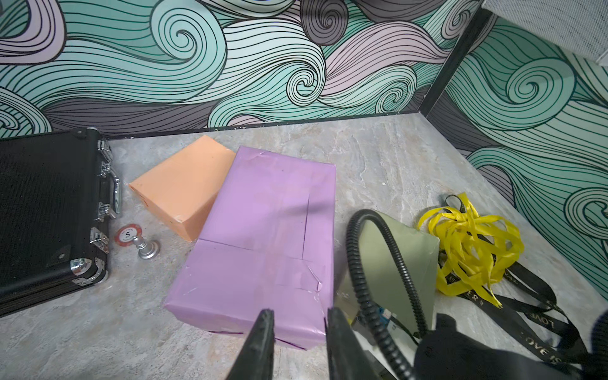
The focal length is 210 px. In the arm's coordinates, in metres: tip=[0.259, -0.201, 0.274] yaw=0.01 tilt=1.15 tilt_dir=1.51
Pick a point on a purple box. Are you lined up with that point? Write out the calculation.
Purple box: pixel (260, 259)
Going straight down, the gripper lands at: (273, 356)
Error right in the image ≈ -0.025 m
Error up in the image ≈ 0.078 m
Image right, in the arm's axes = (cos(yaw), sin(yaw)) = (cos(0.01), sin(0.01)) = (1.000, 0.010)
Image up, in the arm's axes = (-sin(yaw), cos(yaw)) = (-0.010, 1.000)
Move = error right × image right + error up × image up = -0.025 × (1.000, 0.010) + 0.078 × (-0.010, 1.000) = (-0.026, 0.078) m
New position = tip + move = (0.259, -0.201) + (-0.026, 0.078) = (0.233, -0.123) m
Length of the move = √((-0.026)² + 0.078²) = 0.082 m
Lined up (within 0.02 m)? 0.082 ≥ 0.02, so no
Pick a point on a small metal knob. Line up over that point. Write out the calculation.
Small metal knob: pixel (148, 248)
Going straight down, the gripper lands at: (273, 356)
Error right in the image ≈ -0.210 m
Error up in the image ≈ 0.131 m
Image right, in the arm's axes = (cos(yaw), sin(yaw)) = (cos(0.01), sin(0.01)) = (1.000, 0.010)
Image up, in the arm's axes = (-sin(yaw), cos(yaw)) = (-0.010, 1.000)
Move = error right × image right + error up × image up = -0.210 × (1.000, 0.010) + 0.131 × (-0.010, 1.000) = (-0.211, 0.129) m
New position = tip + move = (0.259, -0.201) + (-0.211, 0.129) = (0.048, -0.072) m
Length of the move = √((-0.211)² + 0.129²) = 0.247 m
Lined up before moving (within 0.02 m)? 0.247 ≥ 0.02, so no
